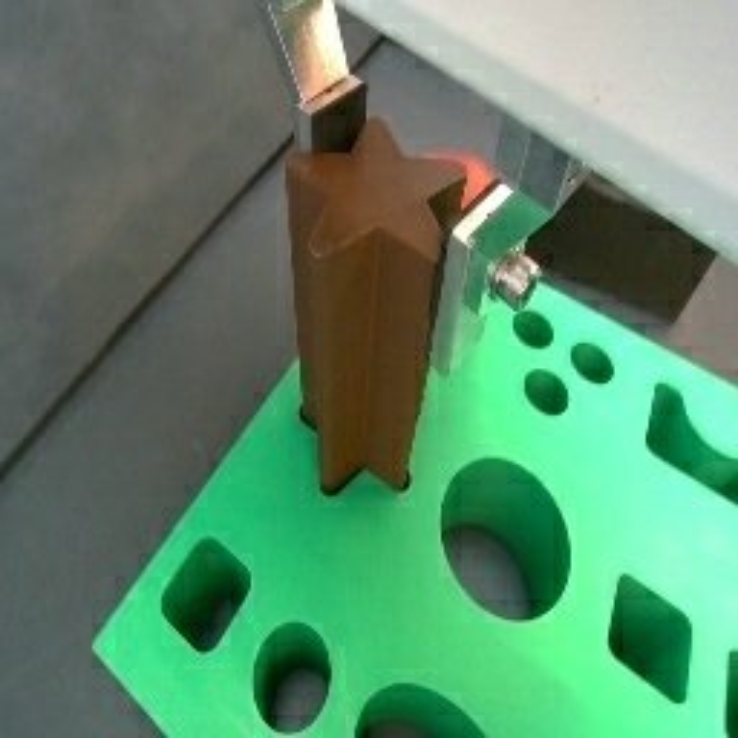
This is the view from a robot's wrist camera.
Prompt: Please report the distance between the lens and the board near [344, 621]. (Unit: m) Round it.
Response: 0.16 meters

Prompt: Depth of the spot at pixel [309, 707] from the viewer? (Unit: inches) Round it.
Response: 8 inches

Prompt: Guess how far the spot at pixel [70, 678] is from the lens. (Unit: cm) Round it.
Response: 20 centimeters

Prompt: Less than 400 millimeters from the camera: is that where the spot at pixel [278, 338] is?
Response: yes

